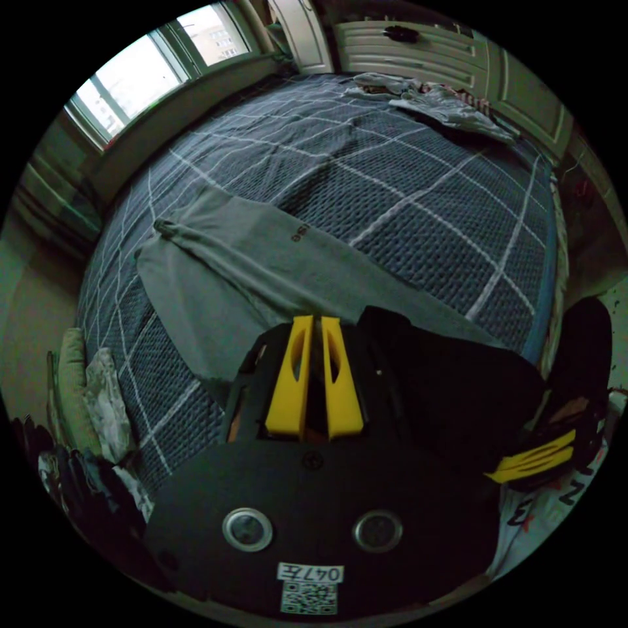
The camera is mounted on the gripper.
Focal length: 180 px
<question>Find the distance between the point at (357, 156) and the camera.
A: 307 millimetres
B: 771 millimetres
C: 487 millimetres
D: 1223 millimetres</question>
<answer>A</answer>
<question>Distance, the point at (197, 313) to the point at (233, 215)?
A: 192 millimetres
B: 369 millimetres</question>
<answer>A</answer>
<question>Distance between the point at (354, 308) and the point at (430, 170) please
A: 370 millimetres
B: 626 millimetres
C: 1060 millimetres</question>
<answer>A</answer>
